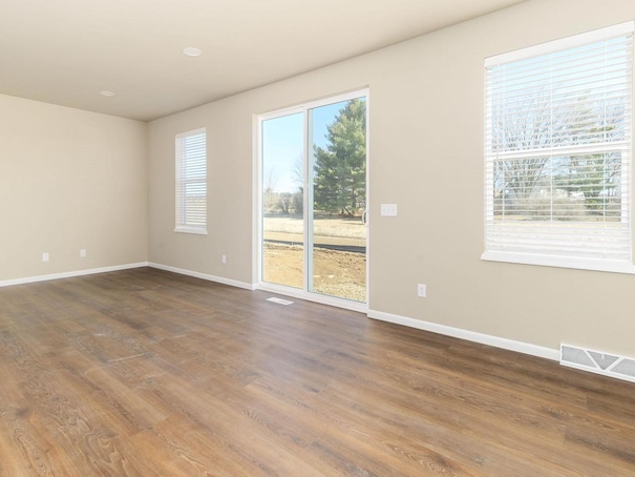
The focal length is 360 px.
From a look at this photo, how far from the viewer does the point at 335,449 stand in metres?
1.68

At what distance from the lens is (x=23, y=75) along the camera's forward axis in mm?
4235

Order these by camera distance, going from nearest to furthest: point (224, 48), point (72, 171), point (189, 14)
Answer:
1. point (189, 14)
2. point (224, 48)
3. point (72, 171)

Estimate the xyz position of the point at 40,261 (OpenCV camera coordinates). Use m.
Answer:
(-4.19, 0.34, 5.50)

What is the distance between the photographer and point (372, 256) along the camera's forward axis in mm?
3670

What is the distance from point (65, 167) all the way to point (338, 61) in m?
4.62

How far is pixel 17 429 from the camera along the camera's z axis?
5.99 feet

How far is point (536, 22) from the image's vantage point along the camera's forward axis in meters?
2.63

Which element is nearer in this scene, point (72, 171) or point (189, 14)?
point (189, 14)

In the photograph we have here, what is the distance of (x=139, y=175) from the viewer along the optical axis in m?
6.63

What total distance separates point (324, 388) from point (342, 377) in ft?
0.60

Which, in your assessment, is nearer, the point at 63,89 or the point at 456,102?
the point at 456,102

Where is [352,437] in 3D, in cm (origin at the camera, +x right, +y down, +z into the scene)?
(17, 98, 176)

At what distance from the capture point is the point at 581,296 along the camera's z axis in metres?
2.53

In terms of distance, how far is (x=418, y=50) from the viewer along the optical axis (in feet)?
10.6

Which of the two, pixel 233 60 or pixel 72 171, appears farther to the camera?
pixel 72 171

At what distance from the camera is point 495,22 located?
9.22ft

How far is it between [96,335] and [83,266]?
11.3 feet

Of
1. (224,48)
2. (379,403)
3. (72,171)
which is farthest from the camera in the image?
(72,171)

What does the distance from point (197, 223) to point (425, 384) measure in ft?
14.8

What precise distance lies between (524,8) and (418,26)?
2.60 ft

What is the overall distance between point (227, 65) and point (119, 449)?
12.0 ft

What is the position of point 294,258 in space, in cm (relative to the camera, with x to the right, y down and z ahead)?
(-29, 26, 456)
